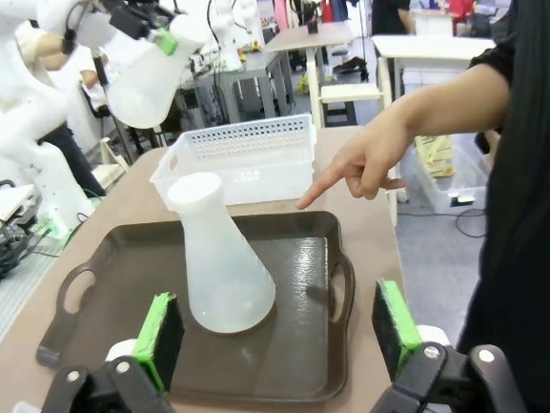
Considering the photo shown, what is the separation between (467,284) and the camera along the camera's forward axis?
1.38 m

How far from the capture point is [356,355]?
32.5cm

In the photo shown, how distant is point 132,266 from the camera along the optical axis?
1.655 feet

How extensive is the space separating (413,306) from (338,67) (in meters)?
3.59

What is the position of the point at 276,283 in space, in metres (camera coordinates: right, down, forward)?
(0.002, 0.097, 0.428)

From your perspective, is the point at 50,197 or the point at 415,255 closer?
the point at 50,197

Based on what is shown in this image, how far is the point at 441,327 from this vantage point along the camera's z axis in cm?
124.2

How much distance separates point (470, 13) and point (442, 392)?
5637 mm

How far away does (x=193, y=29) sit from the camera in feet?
1.28

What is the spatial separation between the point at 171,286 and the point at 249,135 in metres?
0.39

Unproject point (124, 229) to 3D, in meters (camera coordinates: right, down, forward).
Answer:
(-0.257, 0.038, 0.553)

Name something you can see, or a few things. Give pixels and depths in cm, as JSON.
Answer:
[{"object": "tray", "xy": [295, 322], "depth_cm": 37.4}]

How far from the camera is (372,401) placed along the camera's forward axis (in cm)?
28.0

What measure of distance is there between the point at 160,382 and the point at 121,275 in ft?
1.42

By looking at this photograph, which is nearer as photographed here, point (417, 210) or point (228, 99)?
point (417, 210)

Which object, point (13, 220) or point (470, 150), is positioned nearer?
point (13, 220)

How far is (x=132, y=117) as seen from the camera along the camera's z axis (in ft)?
1.52

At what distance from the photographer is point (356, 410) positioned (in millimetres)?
276
